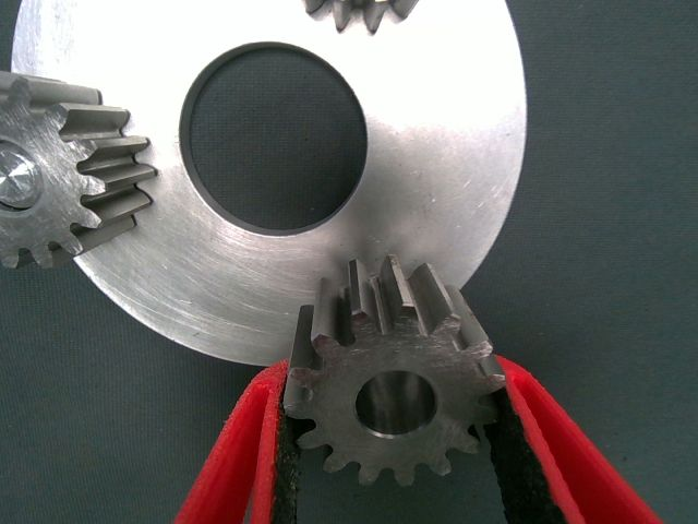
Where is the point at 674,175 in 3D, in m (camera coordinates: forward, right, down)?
(0.124, 0.096, -0.028)

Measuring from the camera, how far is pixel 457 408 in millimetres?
79

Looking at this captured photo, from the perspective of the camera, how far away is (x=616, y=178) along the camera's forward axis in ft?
0.406

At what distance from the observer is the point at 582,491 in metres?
0.066

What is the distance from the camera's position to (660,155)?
12.2cm

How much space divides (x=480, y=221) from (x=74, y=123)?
0.101m

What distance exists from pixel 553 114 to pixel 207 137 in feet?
0.318

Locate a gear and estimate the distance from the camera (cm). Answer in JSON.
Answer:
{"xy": [393, 400], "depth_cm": 8.5}

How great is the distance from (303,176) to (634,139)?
0.096 meters

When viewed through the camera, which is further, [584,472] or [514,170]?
[514,170]

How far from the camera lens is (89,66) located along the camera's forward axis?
0.103 m

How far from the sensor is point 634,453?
0.158 meters

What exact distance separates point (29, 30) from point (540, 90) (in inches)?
5.16

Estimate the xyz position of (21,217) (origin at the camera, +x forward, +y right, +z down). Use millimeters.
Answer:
(88, -71, -11)

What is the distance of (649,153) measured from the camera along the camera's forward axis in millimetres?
122

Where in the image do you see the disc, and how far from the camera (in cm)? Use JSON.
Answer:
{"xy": [435, 164], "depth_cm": 11.4}

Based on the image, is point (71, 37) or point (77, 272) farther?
point (77, 272)

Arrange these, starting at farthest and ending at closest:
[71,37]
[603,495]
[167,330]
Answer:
[167,330] → [71,37] → [603,495]

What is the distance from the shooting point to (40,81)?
0.280ft
